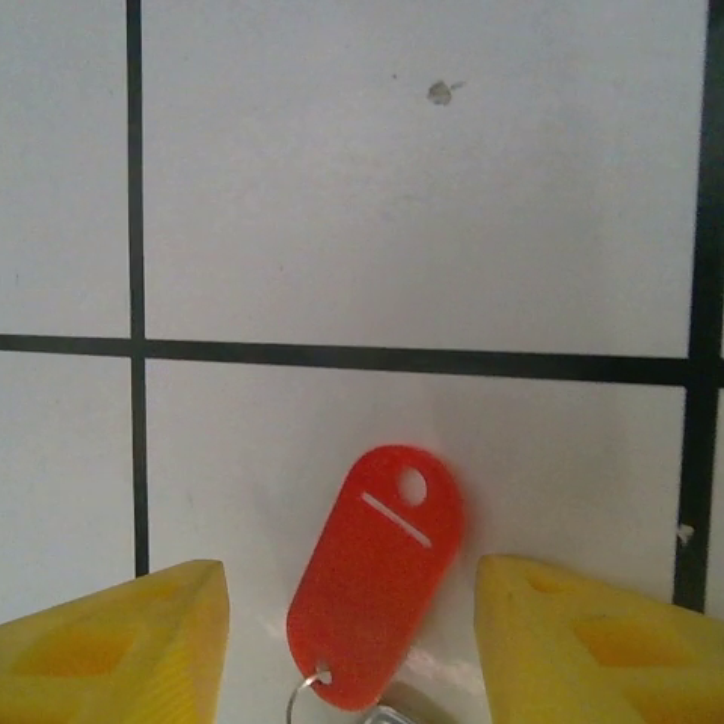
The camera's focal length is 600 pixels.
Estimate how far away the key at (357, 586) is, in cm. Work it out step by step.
Real size ≈ 2.2 cm
Edges: (306, 564), (424, 616)
Apparent size = √((424 - 306)² + (616 - 564)²) = 129 px
Distance = focal length · real size / apparent size = 600 · 2.2 / 129 = 10.2 cm
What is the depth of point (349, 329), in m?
0.101
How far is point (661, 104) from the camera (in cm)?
7.9
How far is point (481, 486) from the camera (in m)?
0.093
